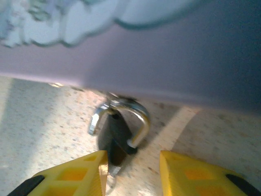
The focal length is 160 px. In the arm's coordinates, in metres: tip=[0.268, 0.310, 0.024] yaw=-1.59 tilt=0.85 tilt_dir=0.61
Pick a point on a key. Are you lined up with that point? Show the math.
Key: pixel (113, 174)
Spot straight below the gripper: (144, 156)
Offset right in the picture ≈ -0.023 m
Offset up in the picture ≈ -0.013 m
Picture right, in the arm's axes = (cos(yaw), sin(yaw)) = (cos(-1.59), sin(-1.59)) = (-0.019, -1.000)
Picture up, in the arm's axes = (-sin(yaw), cos(yaw)) = (1.000, -0.019)
Move = offset right * picture right + offset up * picture up = -0.023 * (-0.019, -1.000) + (-0.013) * (1.000, -0.019) = (-0.013, 0.023) m
Target = tip + move = (0.268, 0.310) + (-0.013, 0.023) = (0.255, 0.333) m
Length of the move = sqrt((-0.013)^2 + 0.023^2) = 0.026 m
Lined up (within 0.02 m)? 0.026 >= 0.02, so no
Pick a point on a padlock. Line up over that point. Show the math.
Padlock: pixel (116, 136)
Spot straight below the gripper: (144, 156)
Offset right in the picture ≈ -0.005 m
Offset up in the picture ≈ 0.013 m
Picture right, in the arm's axes = (cos(yaw), sin(yaw)) = (cos(-1.59), sin(-1.59)) = (-0.019, -1.000)
Picture up, in the arm's axes = (-sin(yaw), cos(yaw)) = (1.000, -0.019)
Move = offset right * picture right + offset up * picture up = -0.005 * (-0.019, -1.000) + 0.013 * (1.000, -0.019) = (0.013, 0.005) m
Target = tip + move = (0.268, 0.310) + (0.013, 0.005) = (0.281, 0.315) m
Length of the move = sqrt(0.013^2 + 0.005^2) = 0.014 m
Lined up already (within 0.02 m)? 0.014 < 0.02, so yes
